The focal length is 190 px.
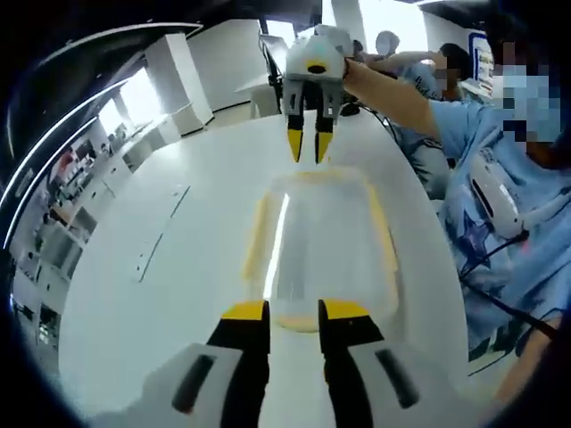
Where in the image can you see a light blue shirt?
(546, 237)

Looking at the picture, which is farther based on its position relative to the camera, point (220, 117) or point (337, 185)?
point (220, 117)

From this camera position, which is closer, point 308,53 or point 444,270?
point 308,53

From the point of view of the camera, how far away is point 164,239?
1.138 ft

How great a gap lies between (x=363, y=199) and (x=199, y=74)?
513.8 cm

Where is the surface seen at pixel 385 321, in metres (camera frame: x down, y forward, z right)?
(0.130, 0.178, 0.114)

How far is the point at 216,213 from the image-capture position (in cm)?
36.5

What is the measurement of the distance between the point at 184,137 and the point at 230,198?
4.267 m

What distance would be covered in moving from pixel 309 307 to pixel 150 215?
481mm

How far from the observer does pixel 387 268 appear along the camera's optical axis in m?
0.223

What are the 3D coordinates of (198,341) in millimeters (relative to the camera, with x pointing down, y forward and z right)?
(181, 196, -130)

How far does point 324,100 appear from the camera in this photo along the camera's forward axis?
22.8 centimetres

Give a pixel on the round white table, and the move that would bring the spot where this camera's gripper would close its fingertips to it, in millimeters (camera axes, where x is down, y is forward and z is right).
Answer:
[169,267], offset (53, 169, -225)

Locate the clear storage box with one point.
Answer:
(322, 236)

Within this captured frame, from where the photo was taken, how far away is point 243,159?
495 mm

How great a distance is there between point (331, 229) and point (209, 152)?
52.3 cm

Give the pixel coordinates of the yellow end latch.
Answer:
(299, 321)

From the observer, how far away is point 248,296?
237mm

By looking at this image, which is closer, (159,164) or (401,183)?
(401,183)

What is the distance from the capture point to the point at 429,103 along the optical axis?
10.53 inches

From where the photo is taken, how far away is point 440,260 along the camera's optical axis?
20.5cm
